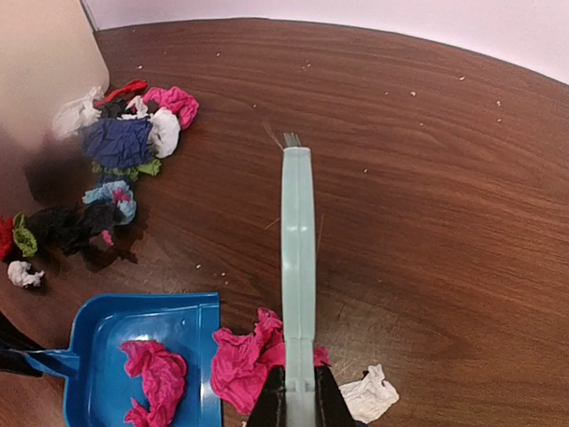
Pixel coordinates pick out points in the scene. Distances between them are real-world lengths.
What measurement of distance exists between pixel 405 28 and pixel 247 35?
25.4 centimetres

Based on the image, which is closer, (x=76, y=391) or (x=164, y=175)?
(x=76, y=391)

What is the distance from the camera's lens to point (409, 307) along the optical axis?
20.3 cm

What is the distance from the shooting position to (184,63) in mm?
424

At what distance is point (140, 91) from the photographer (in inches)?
15.72

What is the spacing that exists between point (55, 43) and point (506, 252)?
546 mm

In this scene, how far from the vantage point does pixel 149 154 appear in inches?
11.44

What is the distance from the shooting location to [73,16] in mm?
300

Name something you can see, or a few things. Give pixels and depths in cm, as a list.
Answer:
- white scrap [369, 397]: 16.9 cm
- pale green brush [297, 242]: 9.0 cm

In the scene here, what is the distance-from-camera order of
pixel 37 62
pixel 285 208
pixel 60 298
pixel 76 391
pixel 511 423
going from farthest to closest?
pixel 37 62 → pixel 60 298 → pixel 76 391 → pixel 511 423 → pixel 285 208

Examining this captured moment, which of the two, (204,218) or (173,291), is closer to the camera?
(173,291)

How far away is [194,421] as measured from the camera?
0.17 m

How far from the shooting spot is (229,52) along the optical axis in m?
0.42

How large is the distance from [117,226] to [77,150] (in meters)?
0.16

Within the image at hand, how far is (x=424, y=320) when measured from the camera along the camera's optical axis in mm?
196

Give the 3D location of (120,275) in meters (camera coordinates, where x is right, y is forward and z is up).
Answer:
(-0.140, 0.244, -0.053)

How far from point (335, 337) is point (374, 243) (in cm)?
7.7

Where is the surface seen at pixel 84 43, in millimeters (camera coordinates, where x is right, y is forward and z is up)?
(-282, 338, 236)
